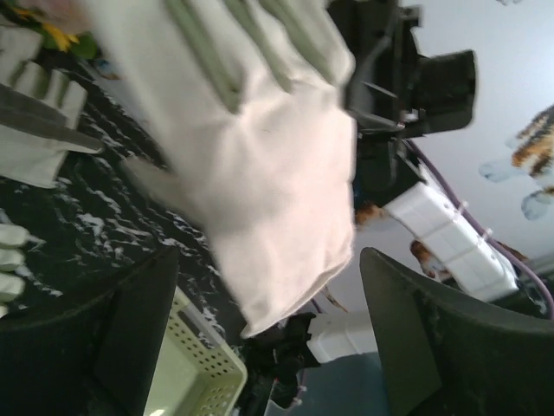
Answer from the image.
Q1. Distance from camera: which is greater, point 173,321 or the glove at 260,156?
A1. point 173,321

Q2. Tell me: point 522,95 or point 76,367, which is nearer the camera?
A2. point 76,367

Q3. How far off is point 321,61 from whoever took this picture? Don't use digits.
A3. nineteen centimetres

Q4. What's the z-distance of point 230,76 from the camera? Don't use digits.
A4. fourteen centimetres

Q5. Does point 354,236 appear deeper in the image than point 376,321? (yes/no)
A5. yes

